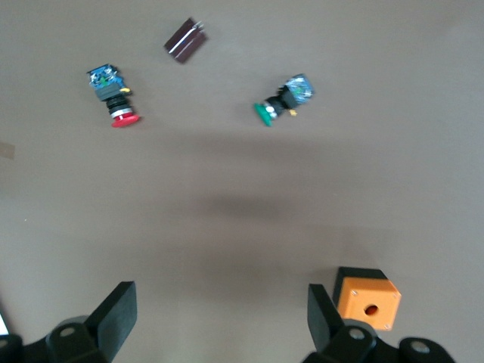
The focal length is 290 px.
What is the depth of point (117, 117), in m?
0.40
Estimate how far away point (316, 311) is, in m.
0.13
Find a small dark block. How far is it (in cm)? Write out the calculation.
Location: (185, 39)
Endpoints: (176, 31), (196, 49)
Size in pixels = √((196 - 176)² + (49 - 31)²) = 27 px
Physical size ≈ 3.3 cm
Depth = focal length · physical size / size in pixels = 290 · 3.3 / 27 = 35.4 cm
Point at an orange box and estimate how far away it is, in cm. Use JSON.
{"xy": [367, 299], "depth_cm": 44.7}
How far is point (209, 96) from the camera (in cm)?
41.6
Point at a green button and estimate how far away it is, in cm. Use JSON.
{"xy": [283, 98], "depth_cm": 39.5}
